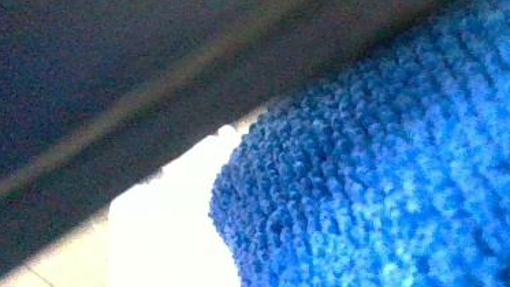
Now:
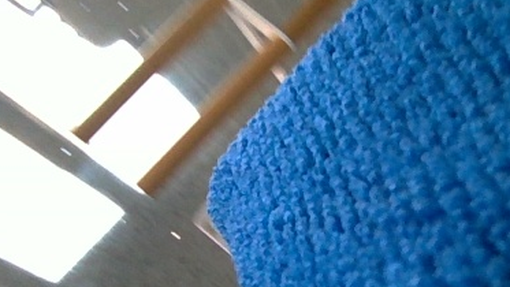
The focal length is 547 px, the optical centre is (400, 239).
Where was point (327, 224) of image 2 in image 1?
moved
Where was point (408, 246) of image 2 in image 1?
moved
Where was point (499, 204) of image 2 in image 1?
moved
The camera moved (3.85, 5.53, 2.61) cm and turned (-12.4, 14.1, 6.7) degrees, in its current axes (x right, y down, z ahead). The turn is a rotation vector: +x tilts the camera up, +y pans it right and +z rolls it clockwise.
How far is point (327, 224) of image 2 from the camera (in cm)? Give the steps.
In image 1: it moved, so can't triangulate
Estimated depth ≈ 7.8 cm
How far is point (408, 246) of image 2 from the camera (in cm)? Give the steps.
In image 1: it moved, so can't triangulate
Estimated depth ≈ 6.9 cm
